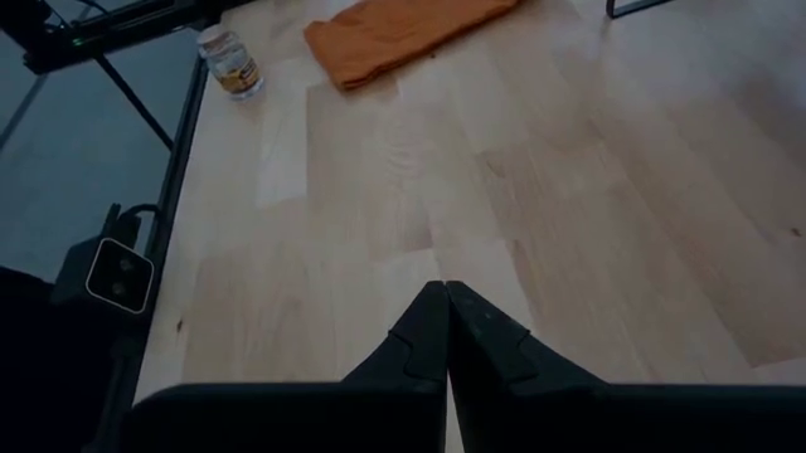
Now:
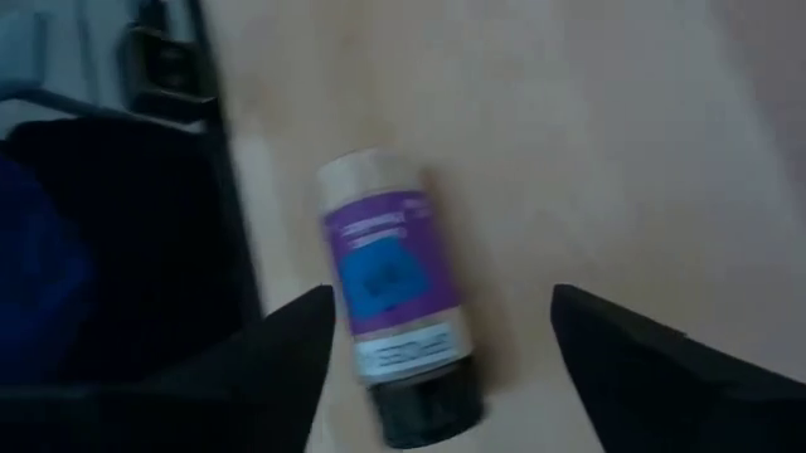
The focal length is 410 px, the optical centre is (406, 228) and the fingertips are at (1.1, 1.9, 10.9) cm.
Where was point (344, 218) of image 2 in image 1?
out of view
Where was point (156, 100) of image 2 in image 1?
[89, 303]
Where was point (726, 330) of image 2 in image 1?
out of view
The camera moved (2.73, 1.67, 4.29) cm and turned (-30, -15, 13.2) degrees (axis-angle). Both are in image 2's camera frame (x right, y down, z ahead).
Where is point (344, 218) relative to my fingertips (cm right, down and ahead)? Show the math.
In image 1: out of view, so can't triangulate
Estimated depth ~ 16.1 cm
Right of the camera = (x - centre x) * depth / focal length = (344 - 406) * 16.1 / 410 = -2.4 cm
Down from the camera = (y - centre y) * depth / focal length = (218 - 228) * 16.1 / 410 = -0.4 cm
From the fingertips = (right, down, depth) - fingertips = (-2.4, -0.4, 16.1) - (1.1, 1.9, 10.9) = (-3.5, -2.3, 5.2) cm
Between the fingers? no
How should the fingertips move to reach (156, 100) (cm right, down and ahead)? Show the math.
In image 1: (89, 303)
Lens distortion: small
With the camera's turn undone = (89, 303) rotated by (30, 15, -13.2) degrees = (232, 139)
Parallax in x = 232 - 156 = 76 px
Pixels from centre = 232 - 406 = -174 px
Depth = (focal length * move right - pixels from centre * move ahead) / parallax = (410 * 2.73 - (-174) * 4.29) / 76 = (1119.3 - (-746.46)) / 76 = 1865.76 / 76 = 24.5 cm
Right of the camera ~ -15.1 cm
Down from the camera ~ -7.8 cm
From the fingertips = (right, down, depth) - fingertips = (-15.1, -7.8, 24.5) - (1.1, 1.9, 10.9) = (-16.2, -9.7, 13.6) cm
Between the fingers? no
